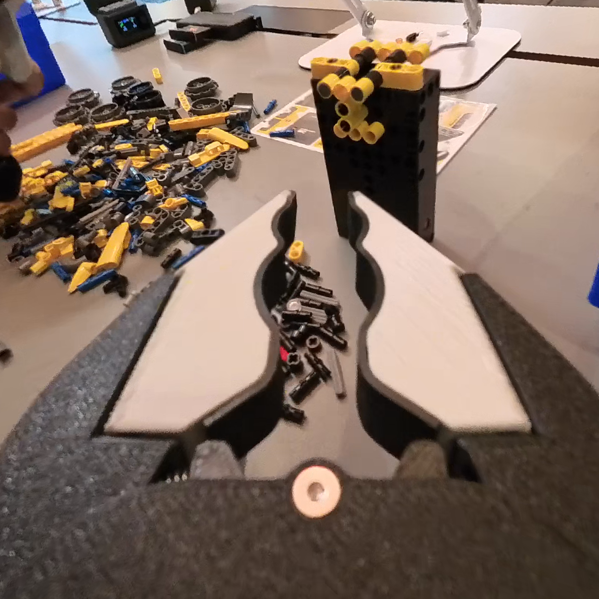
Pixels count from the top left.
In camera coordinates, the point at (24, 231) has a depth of 32 centimeters.
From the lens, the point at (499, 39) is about 40 centimeters away.
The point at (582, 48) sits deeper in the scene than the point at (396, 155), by 18 centimeters.
